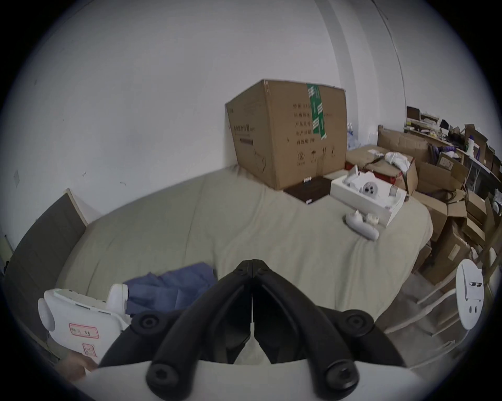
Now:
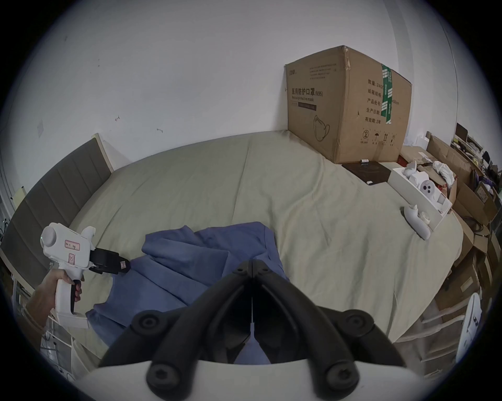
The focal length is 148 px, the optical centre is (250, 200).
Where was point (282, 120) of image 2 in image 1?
[231, 156]
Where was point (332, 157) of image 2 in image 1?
[274, 185]
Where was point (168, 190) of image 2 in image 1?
[135, 242]
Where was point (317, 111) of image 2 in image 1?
[254, 145]
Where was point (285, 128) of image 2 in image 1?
[235, 162]
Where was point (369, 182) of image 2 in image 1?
[309, 201]
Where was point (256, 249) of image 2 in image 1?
[201, 284]
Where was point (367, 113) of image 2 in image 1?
[297, 137]
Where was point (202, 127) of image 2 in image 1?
[160, 176]
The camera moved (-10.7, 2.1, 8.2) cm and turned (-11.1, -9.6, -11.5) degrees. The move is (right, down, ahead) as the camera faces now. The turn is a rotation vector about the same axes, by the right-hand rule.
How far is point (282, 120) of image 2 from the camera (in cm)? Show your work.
Match in image 1: (231, 156)
Lens distortion: too large to triangulate
Depth ≈ 97.9 cm
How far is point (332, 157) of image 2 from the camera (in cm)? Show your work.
Match in image 1: (274, 185)
Lens distortion: too large to triangulate
Depth ≈ 56.2 cm
